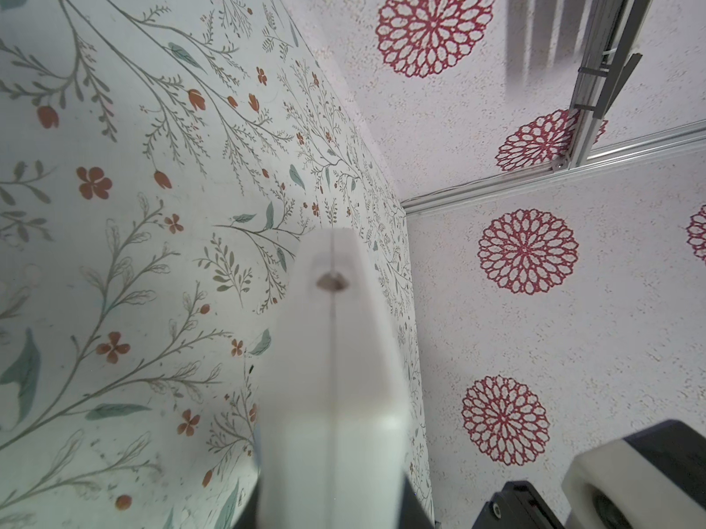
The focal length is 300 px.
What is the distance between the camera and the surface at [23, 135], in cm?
About 12.0 cm.
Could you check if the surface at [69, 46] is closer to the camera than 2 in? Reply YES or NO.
NO
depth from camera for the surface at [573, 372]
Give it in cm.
About 66.1 cm from the camera.
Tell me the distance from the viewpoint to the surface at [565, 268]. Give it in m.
0.716 m or so.
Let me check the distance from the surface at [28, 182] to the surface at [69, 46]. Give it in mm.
Around 75 mm.
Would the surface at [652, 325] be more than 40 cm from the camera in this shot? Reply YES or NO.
YES
